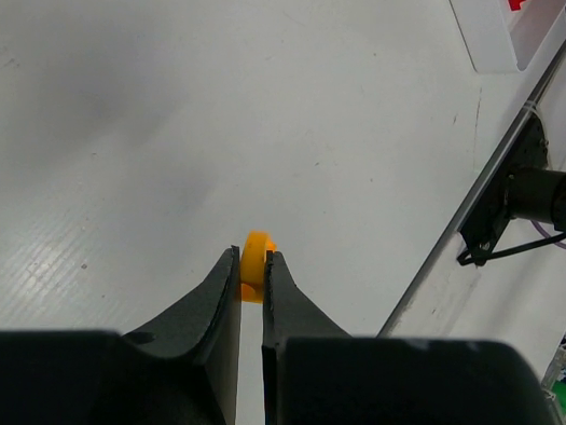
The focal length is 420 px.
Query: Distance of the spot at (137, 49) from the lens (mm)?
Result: 233
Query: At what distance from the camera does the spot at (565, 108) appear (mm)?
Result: 589
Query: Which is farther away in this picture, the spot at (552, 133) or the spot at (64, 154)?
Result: spot at (552, 133)
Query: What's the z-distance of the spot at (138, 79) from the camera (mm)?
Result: 236
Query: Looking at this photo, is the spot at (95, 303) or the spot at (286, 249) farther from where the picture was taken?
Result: spot at (286, 249)
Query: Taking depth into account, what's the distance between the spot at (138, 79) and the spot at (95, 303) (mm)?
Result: 134
